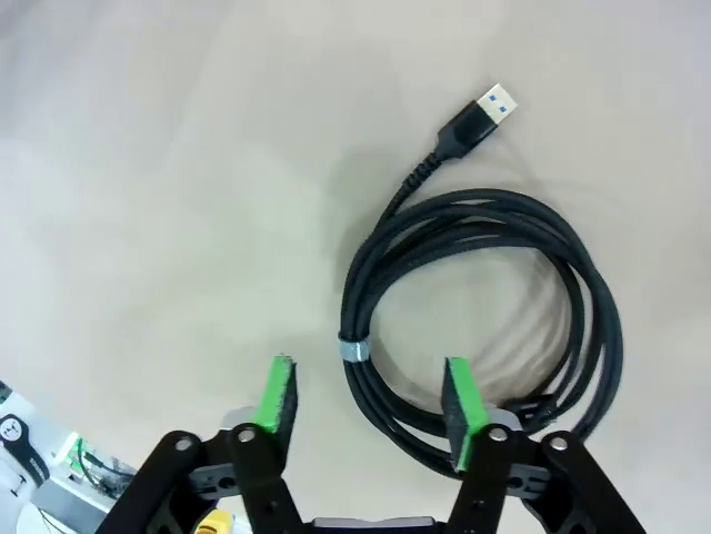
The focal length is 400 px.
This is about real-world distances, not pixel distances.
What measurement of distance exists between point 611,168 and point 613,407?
15.4cm

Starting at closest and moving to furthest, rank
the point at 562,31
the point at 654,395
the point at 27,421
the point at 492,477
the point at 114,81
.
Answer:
the point at 492,477
the point at 562,31
the point at 114,81
the point at 654,395
the point at 27,421

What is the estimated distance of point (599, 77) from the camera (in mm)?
133

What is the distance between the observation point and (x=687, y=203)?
0.149 m

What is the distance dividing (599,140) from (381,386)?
159 millimetres

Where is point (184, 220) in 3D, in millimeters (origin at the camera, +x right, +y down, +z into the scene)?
(-86, -27, 186)

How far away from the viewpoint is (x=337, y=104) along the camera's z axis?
0.154m

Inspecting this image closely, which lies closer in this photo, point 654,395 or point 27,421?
point 654,395

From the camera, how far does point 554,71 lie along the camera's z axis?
0.135 metres

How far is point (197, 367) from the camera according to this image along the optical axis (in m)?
0.231

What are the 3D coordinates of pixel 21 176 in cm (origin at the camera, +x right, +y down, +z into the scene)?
(-21.3, -6.3, 18.4)

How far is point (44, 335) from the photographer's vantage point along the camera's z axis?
0.808 ft

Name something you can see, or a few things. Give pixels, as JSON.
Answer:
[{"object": "grey tie", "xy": [354, 352]}]

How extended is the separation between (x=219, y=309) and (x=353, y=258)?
0.081 metres

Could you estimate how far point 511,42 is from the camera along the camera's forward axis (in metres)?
0.133

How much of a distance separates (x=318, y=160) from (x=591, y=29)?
0.132 m

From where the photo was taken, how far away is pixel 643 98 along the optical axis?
132 mm
